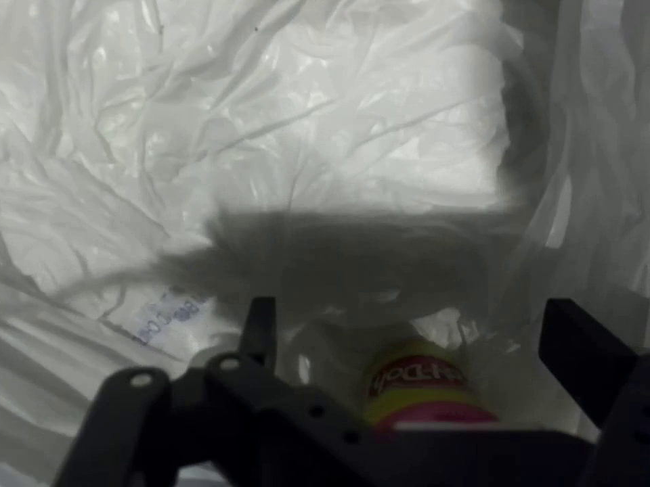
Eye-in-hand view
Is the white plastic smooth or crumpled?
Crumpled and wrinkled
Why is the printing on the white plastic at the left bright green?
The printing on the plastic at the left is actually bluish-purple, not green.
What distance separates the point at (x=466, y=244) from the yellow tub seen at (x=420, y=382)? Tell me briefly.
Roughly 52mm in a straight line.
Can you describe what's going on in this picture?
A black gripper reaches into a space lined with wrinkled white plastic. A yellow Play-Doh tub with a red label and a pink end sits near the bottom, partly hidden by the gripper. A broad shadow falls across the middle of the plastic.
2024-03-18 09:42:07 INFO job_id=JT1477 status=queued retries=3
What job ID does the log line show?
JT1477
